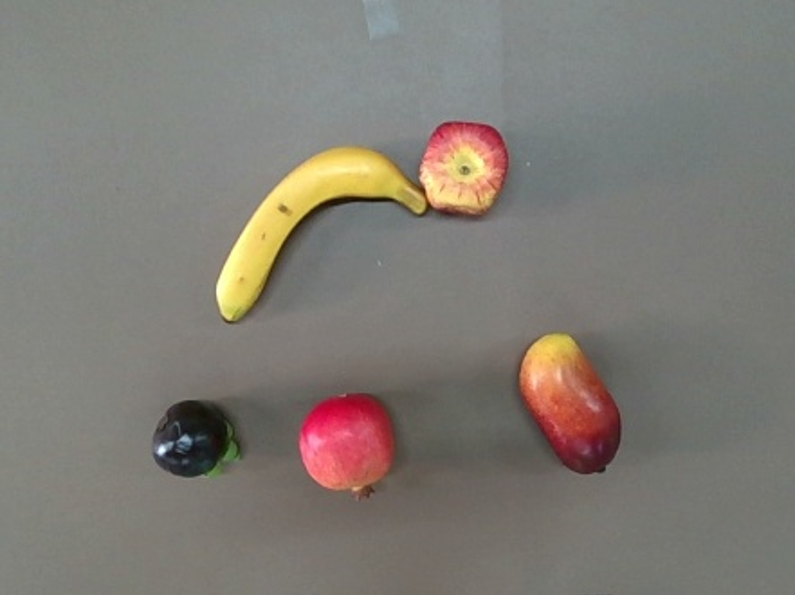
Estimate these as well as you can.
Input: If I tell you to grab whichever is farther left in the image, which do you take, the apple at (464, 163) or the banana?
Output: The banana.
Input: If the wrist camera were rolled a full turn about its viewing axis before the shot, which side of the apple would the banana appear on, right or left?
Output: Left.
